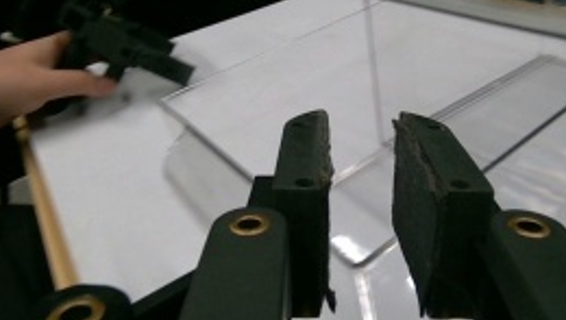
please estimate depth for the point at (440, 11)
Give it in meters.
0.230 meters

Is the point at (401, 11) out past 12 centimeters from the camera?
yep

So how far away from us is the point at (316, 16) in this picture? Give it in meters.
0.601 meters

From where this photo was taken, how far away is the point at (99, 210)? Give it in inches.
13.4 inches

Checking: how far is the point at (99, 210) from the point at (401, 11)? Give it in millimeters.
240 millimeters

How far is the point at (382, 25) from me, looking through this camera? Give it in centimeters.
27.1 centimeters

